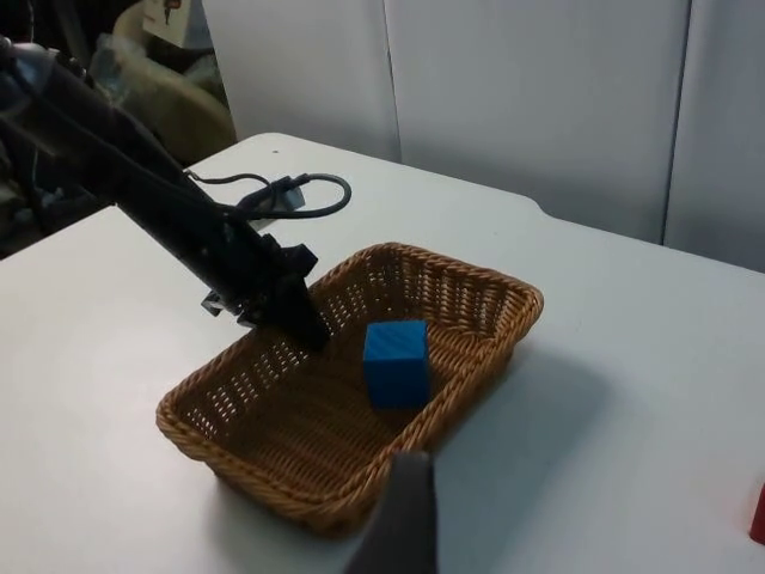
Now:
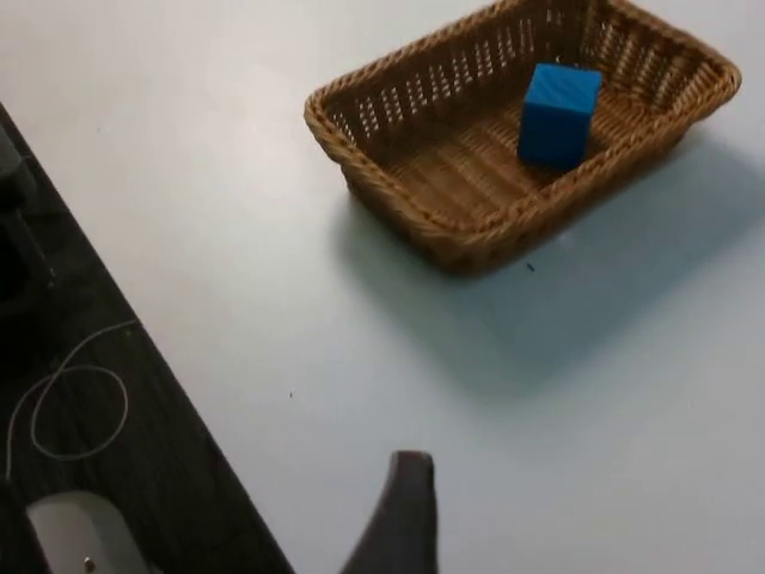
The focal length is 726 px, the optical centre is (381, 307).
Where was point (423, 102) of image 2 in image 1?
[275, 376]
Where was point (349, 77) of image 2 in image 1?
[196, 375]
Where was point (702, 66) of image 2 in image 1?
[508, 293]
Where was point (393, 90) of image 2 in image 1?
[243, 374]
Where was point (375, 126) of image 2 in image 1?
[232, 410]
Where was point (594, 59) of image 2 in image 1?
[420, 302]
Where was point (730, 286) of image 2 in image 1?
[590, 484]
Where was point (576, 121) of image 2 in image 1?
[413, 366]
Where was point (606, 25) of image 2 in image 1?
[422, 274]
